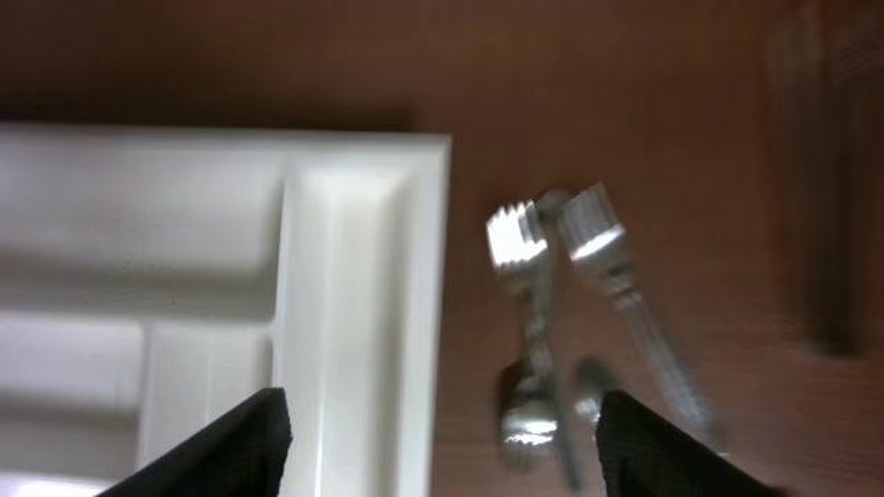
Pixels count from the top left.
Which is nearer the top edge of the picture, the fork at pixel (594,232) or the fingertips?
the fork at pixel (594,232)
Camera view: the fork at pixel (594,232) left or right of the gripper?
right
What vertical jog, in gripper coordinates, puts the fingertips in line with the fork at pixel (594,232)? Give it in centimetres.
down 4.7 cm
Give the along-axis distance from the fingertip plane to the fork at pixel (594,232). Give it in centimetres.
21.0 cm
